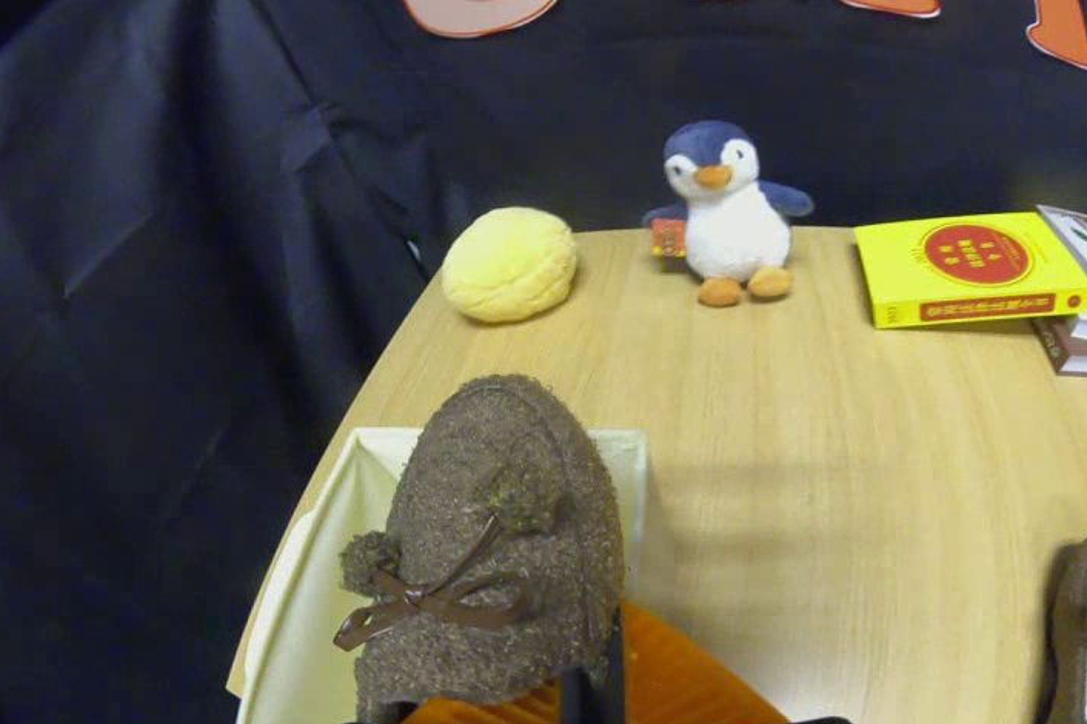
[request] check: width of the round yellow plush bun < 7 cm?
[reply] No
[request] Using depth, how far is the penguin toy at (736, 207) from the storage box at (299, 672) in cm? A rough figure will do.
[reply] 59 cm
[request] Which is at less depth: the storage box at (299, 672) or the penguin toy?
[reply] The storage box
